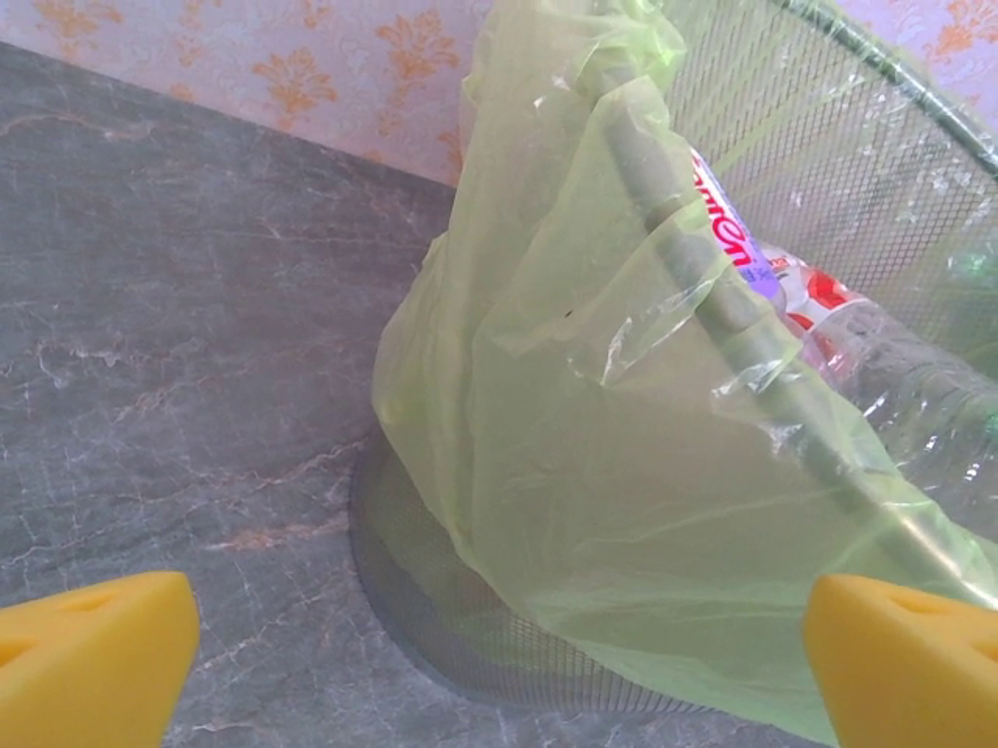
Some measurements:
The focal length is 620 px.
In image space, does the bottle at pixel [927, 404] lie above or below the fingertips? above
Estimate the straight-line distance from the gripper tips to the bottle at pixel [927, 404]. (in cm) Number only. 20.3
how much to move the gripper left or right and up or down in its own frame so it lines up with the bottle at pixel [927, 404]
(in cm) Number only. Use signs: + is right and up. (15.5, -3.3)
